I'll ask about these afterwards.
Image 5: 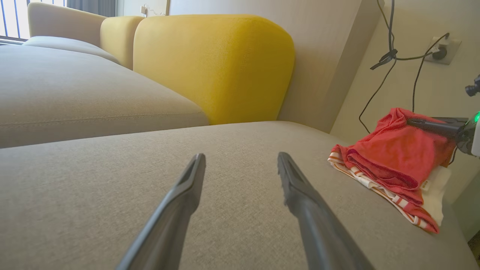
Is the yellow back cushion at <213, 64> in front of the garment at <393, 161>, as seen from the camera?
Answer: No.
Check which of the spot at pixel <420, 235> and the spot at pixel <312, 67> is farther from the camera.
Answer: When the spot at pixel <420, 235> and the spot at pixel <312, 67> are compared by camera distance, the farther is the spot at pixel <312, 67>.
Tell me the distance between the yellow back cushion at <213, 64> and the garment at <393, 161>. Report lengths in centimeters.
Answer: The yellow back cushion at <213, 64> and the garment at <393, 161> are 58.1 cm apart.
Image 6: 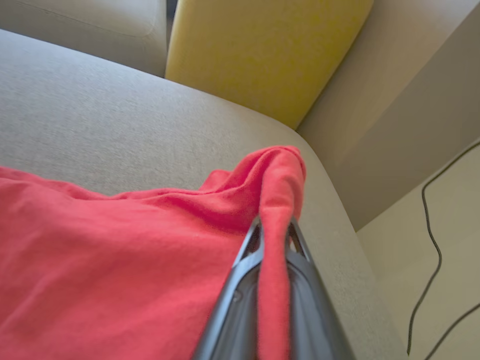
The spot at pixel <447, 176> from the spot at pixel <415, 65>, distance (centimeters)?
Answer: The estimated distance from the spot at pixel <415, 65> to the spot at pixel <447, 176> is 21.7 cm.
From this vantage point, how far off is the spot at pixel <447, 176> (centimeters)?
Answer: The camera is separated from the spot at pixel <447, 176> by 39.9 cm.
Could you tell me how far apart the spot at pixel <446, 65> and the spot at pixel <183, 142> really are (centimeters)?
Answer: Measured in 3D, the distance from the spot at pixel <446, 65> to the spot at pixel <183, 142> is 35.3 cm.
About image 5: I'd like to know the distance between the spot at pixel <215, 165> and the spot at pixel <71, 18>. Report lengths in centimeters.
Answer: A straight line from the spot at pixel <215, 165> to the spot at pixel <71, 18> would be 250.9 cm long.
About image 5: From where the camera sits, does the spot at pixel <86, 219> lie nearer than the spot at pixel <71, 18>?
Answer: Yes.
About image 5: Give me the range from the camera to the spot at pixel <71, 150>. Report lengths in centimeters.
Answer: The scene depth at the spot at pixel <71, 150> is 20.9 cm.
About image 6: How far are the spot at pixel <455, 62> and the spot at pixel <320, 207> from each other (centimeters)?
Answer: A string stretched from the spot at pixel <455, 62> to the spot at pixel <320, 207> would measure 26.3 cm.
